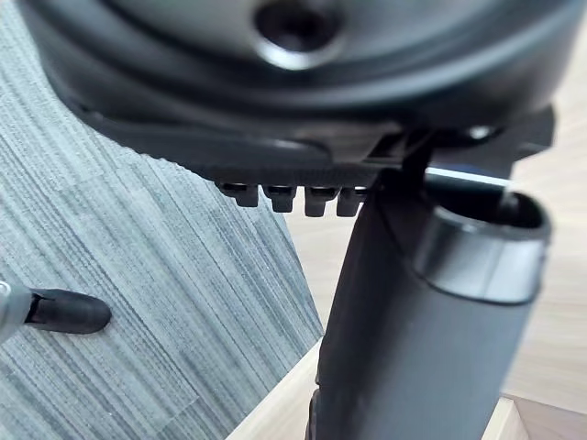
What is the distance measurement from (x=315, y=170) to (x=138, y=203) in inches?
22.70

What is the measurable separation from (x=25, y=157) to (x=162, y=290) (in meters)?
0.317

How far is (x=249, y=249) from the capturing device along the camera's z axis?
0.651 metres

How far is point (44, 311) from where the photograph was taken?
0.427 meters

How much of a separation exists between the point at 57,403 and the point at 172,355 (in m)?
0.182

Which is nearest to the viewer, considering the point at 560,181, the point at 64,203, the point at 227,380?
the point at 560,181

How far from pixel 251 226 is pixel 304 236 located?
0.436ft

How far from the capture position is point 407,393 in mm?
49

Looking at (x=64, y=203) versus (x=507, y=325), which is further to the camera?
(x=64, y=203)

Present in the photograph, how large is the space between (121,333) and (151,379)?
4.23 inches

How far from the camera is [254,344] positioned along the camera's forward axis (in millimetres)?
632

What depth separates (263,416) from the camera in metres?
0.589

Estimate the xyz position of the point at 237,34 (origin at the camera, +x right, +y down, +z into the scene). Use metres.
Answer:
(-0.009, -0.028, 0.038)

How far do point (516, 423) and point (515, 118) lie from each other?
47.6 cm

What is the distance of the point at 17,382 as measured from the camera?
1.374ft

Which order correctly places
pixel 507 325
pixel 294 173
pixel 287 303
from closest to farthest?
pixel 507 325 < pixel 294 173 < pixel 287 303

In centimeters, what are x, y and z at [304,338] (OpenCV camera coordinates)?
(-0.2, 27.0, 70.7)

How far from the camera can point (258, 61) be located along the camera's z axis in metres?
0.041

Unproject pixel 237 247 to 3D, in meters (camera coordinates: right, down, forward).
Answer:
(-0.158, 0.032, 0.637)

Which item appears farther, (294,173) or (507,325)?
(294,173)

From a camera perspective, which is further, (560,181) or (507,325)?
(560,181)

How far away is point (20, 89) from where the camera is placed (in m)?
0.440

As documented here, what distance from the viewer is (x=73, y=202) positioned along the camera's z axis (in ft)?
1.591
